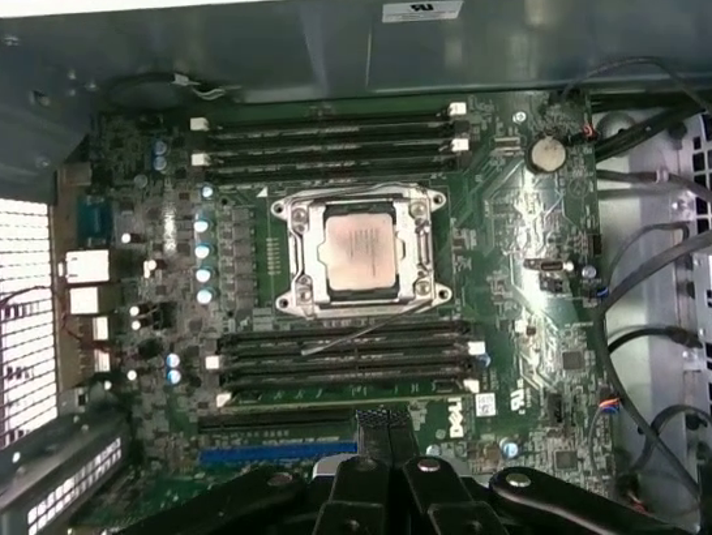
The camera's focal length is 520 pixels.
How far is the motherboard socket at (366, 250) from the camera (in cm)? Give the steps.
True span ≈ 8.3 cm
Endpoints: (288, 255), (431, 247)
Apparent span = √((431 − 288)² + (255 − 247)²) = 143 px
Depth = focal length × true span / apparent span = 520 × 8.3 / 143 = 30.2 cm
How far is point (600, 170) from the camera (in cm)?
31.9
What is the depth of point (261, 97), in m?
0.30
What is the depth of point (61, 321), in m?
0.27
